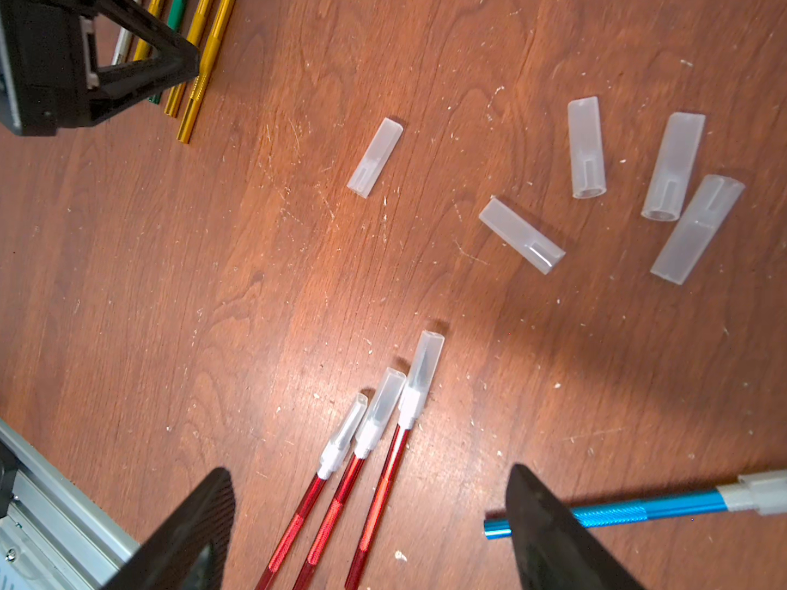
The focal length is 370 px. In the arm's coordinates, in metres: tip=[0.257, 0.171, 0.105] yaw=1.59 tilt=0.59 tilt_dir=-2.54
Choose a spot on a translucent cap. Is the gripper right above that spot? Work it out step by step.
Translucent cap: pixel (430, 344)
Where the gripper would land: (441, 390)
Error right in the picture ≈ -0.004 m
Error up in the picture ≈ 0.023 m
Picture right, in the arm's axes = (cos(yaw), sin(yaw)) = (cos(1.59), sin(1.59)) = (-0.019, 1.000)
Picture up, in the arm's axes = (-sin(yaw), cos(yaw)) = (-1.000, -0.019)
Move = error right × picture right + error up × picture up = -0.004 × (-0.019, 1.000) + 0.023 × (-1.000, -0.019) = (-0.023, -0.004) m
Target = tip + move = (0.257, 0.171) + (-0.023, -0.004) = (0.234, 0.167) m
Length of the move = √((-0.023)² + (-0.004)²) = 0.023 m
Lined up (within 0.02 m)? 0.023 ≥ 0.02, so no
